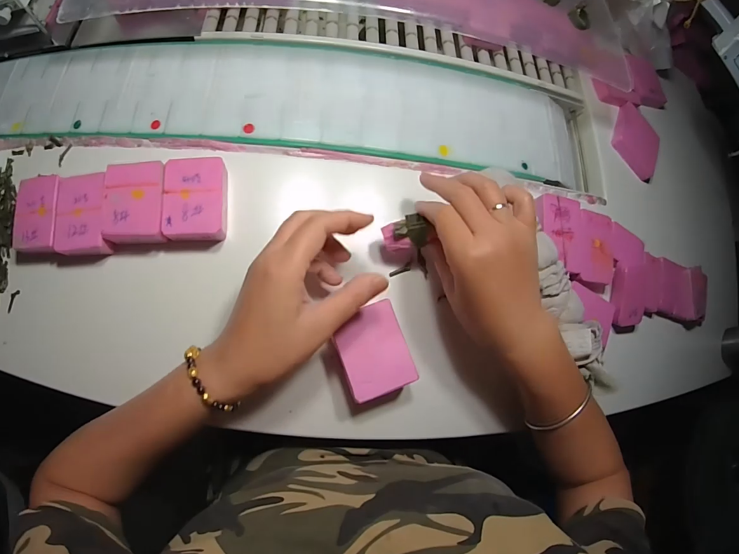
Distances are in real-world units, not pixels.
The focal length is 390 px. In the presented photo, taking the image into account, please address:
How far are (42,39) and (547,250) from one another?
62.4cm

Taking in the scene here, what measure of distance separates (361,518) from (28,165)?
457 millimetres

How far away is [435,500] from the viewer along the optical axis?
8.81 inches

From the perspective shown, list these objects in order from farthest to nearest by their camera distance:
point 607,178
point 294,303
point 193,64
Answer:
point 607,178
point 193,64
point 294,303

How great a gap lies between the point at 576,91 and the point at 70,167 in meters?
0.626

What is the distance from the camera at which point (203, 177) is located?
29.7cm

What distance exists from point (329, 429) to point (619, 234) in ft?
1.246

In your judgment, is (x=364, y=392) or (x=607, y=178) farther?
(x=607, y=178)

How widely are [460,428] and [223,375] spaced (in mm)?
237

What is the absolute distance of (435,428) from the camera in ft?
1.144

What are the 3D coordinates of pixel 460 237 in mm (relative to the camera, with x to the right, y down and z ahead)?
(64, -26, 265)

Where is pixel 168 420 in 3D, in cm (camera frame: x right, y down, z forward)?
(-12.9, 9.9, 22.2)

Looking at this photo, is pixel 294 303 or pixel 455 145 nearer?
pixel 294 303

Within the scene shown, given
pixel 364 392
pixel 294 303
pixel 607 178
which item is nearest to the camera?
pixel 294 303

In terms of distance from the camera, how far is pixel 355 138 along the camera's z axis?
13.93 inches

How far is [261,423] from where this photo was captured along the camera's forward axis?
321mm

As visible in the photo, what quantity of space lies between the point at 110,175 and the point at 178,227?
0.083m

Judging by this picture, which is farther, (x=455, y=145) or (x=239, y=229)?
(x=455, y=145)

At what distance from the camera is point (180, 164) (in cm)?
29.3

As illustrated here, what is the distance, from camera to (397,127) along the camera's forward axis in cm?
36.3

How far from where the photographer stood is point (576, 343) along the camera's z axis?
30.3 centimetres

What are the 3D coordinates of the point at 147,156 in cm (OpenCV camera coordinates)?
(-21.0, -11.4, 31.6)

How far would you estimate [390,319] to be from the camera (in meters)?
0.315
